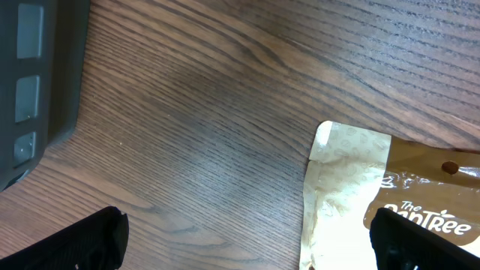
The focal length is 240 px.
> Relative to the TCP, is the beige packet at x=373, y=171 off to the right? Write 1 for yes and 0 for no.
1
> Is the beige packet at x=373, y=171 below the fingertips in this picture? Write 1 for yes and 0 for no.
0
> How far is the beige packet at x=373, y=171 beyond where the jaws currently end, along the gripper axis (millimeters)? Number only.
51
